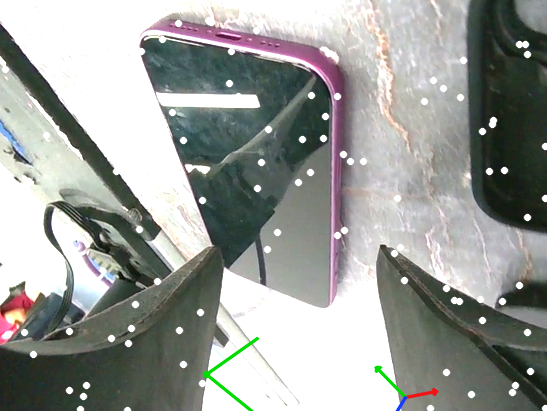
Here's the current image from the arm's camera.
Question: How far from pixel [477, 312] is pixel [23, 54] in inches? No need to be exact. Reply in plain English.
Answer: Roughly 9 inches.

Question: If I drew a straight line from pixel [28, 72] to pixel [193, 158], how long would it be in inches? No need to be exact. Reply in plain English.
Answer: Best guess: 4 inches.

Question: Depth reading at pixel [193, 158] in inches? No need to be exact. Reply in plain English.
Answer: That's 7 inches.

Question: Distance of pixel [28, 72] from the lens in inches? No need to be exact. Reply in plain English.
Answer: The depth is 8 inches.

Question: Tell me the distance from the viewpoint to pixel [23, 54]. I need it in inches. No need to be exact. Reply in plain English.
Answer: It's roughly 8 inches from the lens.

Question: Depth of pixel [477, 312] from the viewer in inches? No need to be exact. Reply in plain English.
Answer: It's 3 inches away.

